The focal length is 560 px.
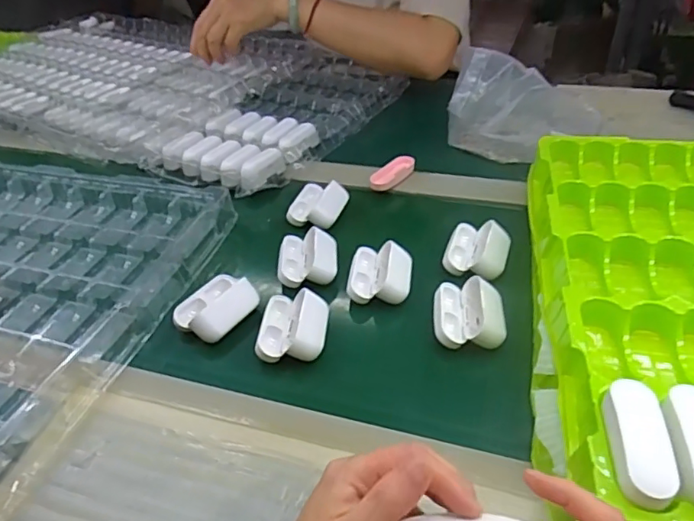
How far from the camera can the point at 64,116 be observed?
2.582ft

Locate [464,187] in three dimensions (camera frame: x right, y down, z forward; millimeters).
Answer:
(135, -84, 640)

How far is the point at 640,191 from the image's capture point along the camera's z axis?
475mm

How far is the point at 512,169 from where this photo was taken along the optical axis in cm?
65.0

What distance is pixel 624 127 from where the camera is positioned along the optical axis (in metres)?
0.73

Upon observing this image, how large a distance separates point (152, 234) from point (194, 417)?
0.20m

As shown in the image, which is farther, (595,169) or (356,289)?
(595,169)

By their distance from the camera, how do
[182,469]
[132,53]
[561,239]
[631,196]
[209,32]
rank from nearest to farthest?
[182,469] < [561,239] < [631,196] < [209,32] < [132,53]

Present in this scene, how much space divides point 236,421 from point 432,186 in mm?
367

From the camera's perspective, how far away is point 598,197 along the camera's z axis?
18.91 inches

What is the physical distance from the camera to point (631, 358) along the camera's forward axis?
1.167 ft

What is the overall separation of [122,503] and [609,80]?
211.4 centimetres

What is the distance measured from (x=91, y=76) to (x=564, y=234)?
0.77 metres

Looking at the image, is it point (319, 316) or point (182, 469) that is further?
point (319, 316)

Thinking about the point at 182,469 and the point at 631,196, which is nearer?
the point at 182,469

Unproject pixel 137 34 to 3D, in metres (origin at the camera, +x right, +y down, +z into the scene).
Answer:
(-0.386, -0.416, 1.016)

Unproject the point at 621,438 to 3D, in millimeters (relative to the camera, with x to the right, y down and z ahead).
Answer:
(134, 87, 274)

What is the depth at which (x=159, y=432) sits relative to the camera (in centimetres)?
38.4

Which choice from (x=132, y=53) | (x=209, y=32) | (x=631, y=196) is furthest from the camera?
(x=132, y=53)

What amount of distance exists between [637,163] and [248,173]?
397 millimetres

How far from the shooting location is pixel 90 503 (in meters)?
0.35

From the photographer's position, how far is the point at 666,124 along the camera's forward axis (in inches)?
28.50

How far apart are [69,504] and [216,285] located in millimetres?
208
